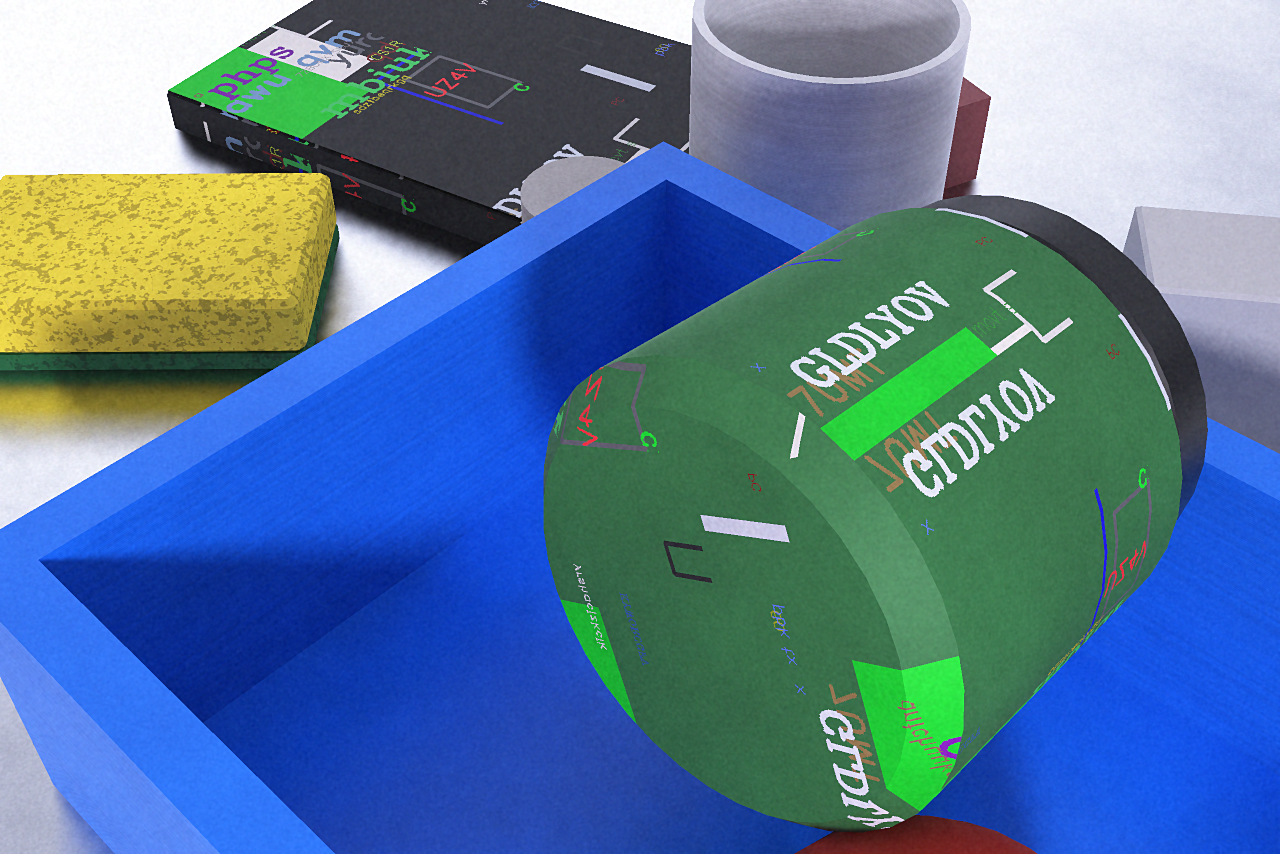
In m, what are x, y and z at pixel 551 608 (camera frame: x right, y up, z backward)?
(-0.022, -0.045, -0.360)

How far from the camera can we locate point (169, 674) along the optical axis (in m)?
0.319

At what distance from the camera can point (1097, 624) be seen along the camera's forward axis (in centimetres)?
25.3

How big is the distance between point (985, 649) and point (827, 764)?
34 mm

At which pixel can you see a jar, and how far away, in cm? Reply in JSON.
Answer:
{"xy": [873, 502], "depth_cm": 20.8}

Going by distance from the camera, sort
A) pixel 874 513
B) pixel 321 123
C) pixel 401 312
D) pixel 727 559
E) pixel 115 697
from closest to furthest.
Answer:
pixel 874 513 < pixel 727 559 < pixel 115 697 < pixel 401 312 < pixel 321 123

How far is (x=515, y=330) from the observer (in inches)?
13.85

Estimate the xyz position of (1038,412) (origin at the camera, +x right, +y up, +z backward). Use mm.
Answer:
(63, 2, -230)

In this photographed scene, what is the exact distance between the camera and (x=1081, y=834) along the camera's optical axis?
0.314 metres

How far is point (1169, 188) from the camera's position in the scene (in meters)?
0.497

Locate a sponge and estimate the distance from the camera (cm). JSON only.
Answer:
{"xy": [163, 269], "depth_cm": 42.3}

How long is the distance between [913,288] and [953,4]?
7.67 inches

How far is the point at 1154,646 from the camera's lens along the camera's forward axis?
13.05 inches

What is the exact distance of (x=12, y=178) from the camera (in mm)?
457

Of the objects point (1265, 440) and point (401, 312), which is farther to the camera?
point (1265, 440)

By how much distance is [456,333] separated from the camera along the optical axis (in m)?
0.336

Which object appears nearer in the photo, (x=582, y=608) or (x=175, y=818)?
(x=175, y=818)

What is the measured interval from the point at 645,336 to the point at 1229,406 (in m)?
0.156

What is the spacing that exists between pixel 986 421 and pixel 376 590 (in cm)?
18.5
